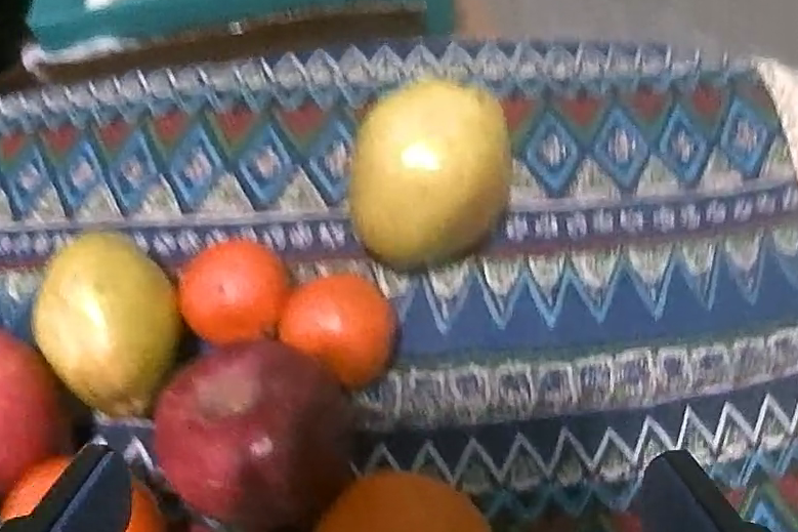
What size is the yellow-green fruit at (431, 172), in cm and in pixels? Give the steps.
Physical size ≈ 7.9 cm
Opposite edges: (418, 268), (445, 79)
Size in pixels = √((445 - 418)² + (268 - 79)²) = 191 px
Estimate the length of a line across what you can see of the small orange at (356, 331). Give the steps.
Physical size ≈ 4.5 cm
Opposite edges: (296, 290), (392, 357)
Size in pixels = √((392 - 296)² + (357 - 290)²) = 117 px
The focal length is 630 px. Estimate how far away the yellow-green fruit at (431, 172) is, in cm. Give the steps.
Depth = focal length · physical size / size in pixels = 630 · 7.9 / 191 = 26.1 cm
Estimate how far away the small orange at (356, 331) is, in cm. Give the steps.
Depth = focal length · physical size / size in pixels = 630 · 4.5 / 117 = 24.2 cm
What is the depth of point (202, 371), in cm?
21.0
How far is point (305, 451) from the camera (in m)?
0.19
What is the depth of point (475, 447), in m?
0.24
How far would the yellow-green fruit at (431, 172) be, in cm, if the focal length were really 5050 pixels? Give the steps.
Depth = focal length · physical size / size in pixels = 5050 · 7.9 / 191 = 208.9 cm
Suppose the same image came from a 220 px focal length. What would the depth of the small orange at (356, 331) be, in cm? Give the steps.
Depth = focal length · physical size / size in pixels = 220 · 4.5 / 117 = 8.5 cm
